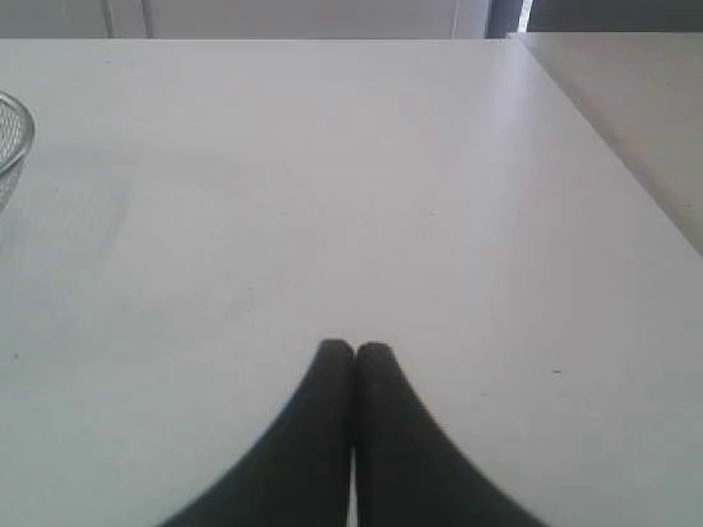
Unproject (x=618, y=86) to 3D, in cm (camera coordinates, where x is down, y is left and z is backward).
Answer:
(-17.3, -26.0, -60.6)

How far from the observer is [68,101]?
55.2cm

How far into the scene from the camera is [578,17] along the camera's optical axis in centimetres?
85.7

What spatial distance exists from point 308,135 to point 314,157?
0.04m

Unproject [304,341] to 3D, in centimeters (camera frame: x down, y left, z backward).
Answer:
(4.1, 2.5, -33.8)

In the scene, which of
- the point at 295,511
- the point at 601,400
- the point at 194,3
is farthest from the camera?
the point at 194,3

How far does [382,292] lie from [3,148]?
0.27 metres

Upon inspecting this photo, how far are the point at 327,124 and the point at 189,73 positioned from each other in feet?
0.56

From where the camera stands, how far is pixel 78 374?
32.1 centimetres

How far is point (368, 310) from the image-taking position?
13.99 inches

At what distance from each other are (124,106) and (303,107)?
156mm

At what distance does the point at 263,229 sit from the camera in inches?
16.27

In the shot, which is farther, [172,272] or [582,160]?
[582,160]

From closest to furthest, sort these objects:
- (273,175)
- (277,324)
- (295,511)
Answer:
(295,511)
(277,324)
(273,175)

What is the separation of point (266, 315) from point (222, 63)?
364 mm

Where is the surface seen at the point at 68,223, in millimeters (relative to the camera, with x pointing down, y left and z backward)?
(-26, 186, -416)

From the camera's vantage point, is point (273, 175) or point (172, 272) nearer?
point (172, 272)

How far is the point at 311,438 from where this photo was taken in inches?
3.18

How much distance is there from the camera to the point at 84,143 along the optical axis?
497mm

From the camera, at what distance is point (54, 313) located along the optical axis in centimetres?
35.3

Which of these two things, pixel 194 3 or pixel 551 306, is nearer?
pixel 551 306

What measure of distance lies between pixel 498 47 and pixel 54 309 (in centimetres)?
51.3

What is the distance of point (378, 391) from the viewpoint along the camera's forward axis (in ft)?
0.30
